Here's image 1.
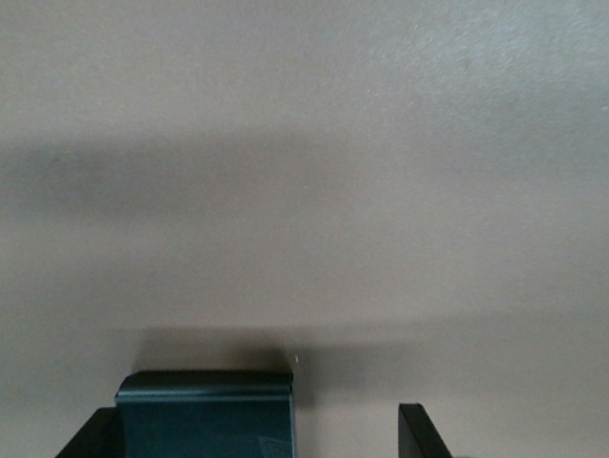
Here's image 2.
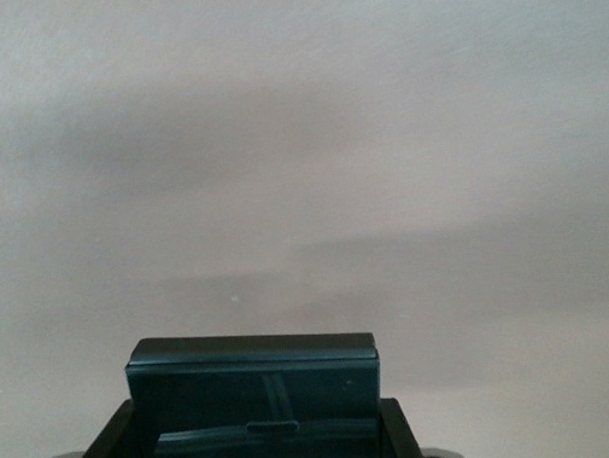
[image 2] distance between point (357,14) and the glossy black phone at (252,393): 14.2 cm.
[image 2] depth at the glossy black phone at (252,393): 12.9 cm.
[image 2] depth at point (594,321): 22.7 cm.
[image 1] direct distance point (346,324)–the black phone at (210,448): 7.5 cm.
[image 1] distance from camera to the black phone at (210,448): 18.5 cm.
